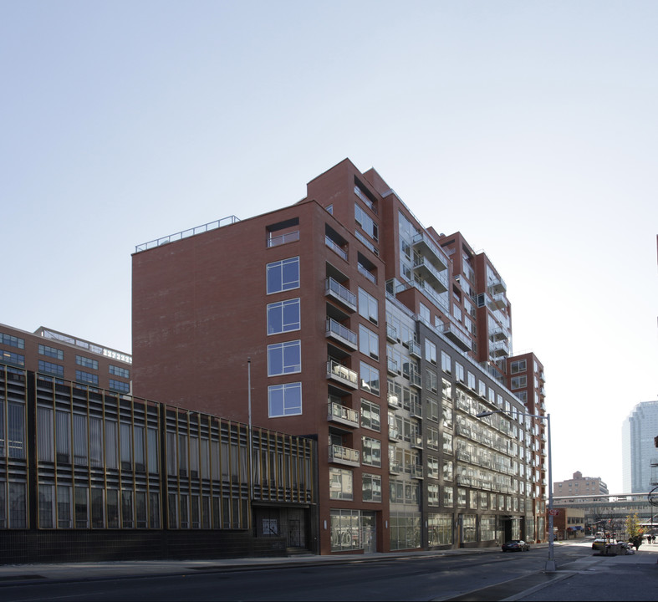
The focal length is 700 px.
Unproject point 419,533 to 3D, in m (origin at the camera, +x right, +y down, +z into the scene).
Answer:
(8.31, 21.36, 64.62)

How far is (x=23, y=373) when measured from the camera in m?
29.1

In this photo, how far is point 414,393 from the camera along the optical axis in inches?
2638

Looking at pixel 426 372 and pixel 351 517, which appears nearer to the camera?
pixel 351 517

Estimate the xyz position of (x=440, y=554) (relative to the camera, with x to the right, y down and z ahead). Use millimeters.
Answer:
(8991, 20518, 56750)

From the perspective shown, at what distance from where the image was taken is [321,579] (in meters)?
23.5

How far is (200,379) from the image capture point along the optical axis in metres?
50.6

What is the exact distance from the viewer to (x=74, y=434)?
30.7 meters

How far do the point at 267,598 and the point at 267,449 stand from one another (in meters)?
26.6

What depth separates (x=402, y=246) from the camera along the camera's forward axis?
7438 cm

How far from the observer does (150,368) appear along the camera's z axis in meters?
53.3

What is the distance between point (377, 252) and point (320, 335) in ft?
81.0

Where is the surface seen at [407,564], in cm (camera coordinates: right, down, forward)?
(414, 1391, 3700)

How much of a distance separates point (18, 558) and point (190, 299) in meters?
27.7

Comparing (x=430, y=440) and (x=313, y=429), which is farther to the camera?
(x=430, y=440)

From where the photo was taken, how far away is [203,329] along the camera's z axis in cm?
5134

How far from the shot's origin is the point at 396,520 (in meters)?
59.5

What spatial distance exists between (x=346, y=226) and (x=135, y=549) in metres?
39.2

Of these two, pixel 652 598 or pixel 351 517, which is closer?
pixel 652 598

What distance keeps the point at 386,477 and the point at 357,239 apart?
19.6m

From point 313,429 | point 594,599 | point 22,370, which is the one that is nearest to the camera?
point 594,599

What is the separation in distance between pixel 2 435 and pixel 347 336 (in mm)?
27972

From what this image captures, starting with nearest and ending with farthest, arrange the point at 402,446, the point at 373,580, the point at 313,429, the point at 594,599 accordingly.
the point at 594,599 < the point at 373,580 < the point at 313,429 < the point at 402,446
